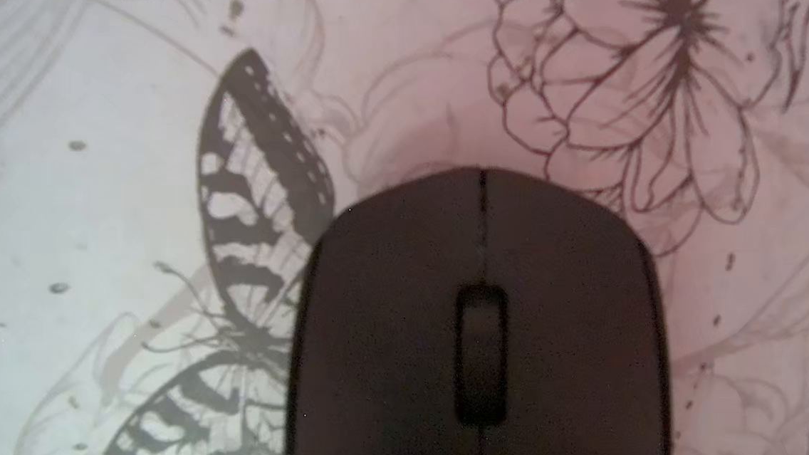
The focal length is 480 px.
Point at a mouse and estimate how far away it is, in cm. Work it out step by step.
Location: (478, 406)
Endpoints: (288, 421), (669, 421)
Size in the image = 669 − 288 = 381 px
Actual size ≈ 5.6 cm
Distance = focal length × actual size / size in the image = 480 × 5.6 / 381 = 7.1 cm
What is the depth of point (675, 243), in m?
0.085
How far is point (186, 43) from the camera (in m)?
0.077
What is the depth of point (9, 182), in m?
0.082
